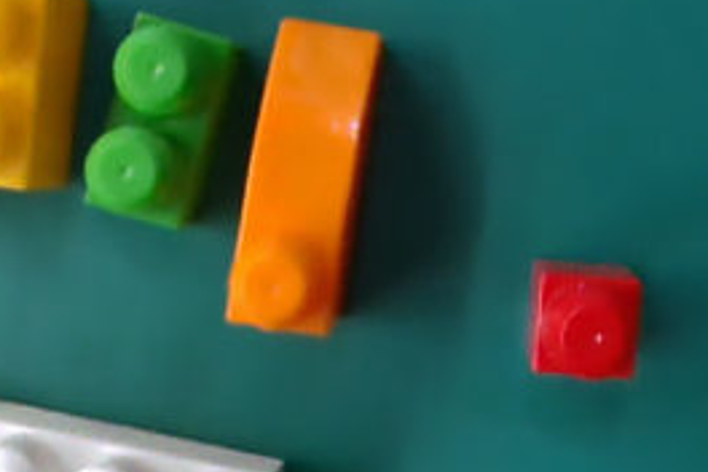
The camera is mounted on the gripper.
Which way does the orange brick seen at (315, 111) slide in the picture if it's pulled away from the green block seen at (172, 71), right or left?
Right
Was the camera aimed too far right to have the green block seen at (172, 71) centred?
Yes
